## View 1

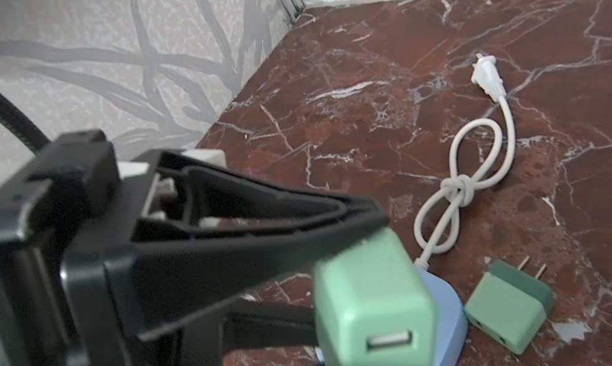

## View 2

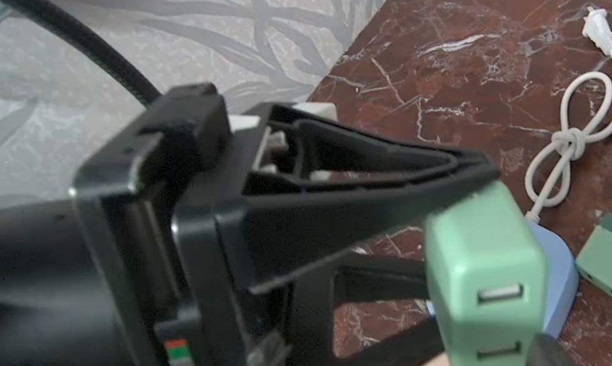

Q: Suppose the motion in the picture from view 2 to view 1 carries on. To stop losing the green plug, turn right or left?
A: Left
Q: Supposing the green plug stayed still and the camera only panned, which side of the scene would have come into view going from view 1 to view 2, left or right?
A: Left
